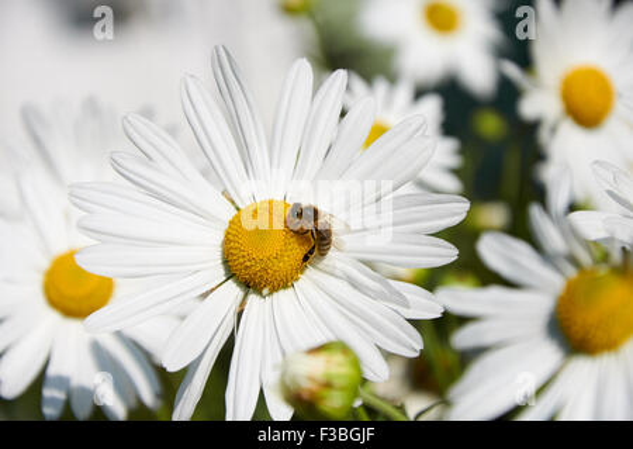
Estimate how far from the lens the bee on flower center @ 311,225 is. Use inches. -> 8.7 inches, roughly.
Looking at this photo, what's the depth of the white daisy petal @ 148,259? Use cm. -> 22.0 centimetres.
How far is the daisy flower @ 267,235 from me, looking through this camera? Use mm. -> The camera is 223 millimetres from the daisy flower @ 267,235.
